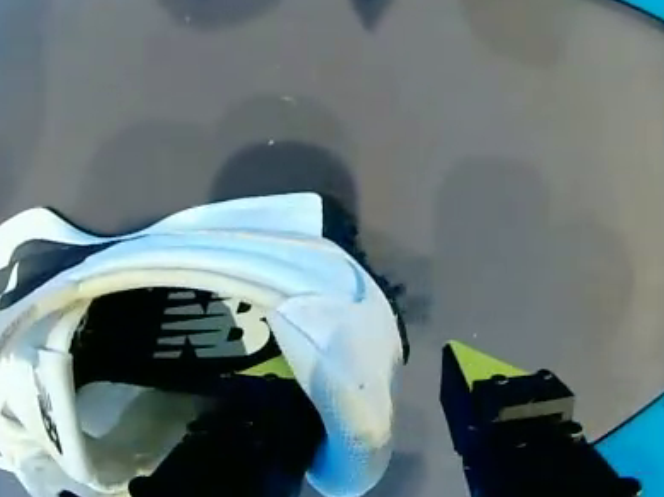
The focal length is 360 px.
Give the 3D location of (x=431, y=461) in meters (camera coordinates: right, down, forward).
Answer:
(0.063, 0.152, 0.215)

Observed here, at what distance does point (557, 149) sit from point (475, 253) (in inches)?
3.36

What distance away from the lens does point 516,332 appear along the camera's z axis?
0.662ft

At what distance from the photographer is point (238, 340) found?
136 millimetres

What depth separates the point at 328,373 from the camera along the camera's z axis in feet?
0.25

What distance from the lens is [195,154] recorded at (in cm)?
16.1

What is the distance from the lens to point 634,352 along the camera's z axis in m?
0.23

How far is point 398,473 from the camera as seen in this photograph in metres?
0.21

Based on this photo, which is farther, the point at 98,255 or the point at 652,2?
the point at 652,2

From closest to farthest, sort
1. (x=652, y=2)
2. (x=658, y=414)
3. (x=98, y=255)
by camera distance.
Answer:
(x=98, y=255) < (x=652, y=2) < (x=658, y=414)

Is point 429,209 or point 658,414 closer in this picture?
point 429,209

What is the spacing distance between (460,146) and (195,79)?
141mm

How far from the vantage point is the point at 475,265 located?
189mm

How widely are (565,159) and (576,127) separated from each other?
0.02 m

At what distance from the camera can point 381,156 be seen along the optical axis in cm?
17.1

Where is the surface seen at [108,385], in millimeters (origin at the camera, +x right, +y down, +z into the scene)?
(-109, 67, 140)

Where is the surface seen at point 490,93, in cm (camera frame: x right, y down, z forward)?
(8.6, -8.5, 17.1)

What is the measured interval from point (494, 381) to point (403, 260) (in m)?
0.10

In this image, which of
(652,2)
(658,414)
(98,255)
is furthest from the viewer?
(658,414)

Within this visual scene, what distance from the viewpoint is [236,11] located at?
148 mm

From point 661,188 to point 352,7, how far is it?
0.914ft

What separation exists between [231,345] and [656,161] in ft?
1.06

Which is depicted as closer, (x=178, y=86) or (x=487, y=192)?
(x=178, y=86)
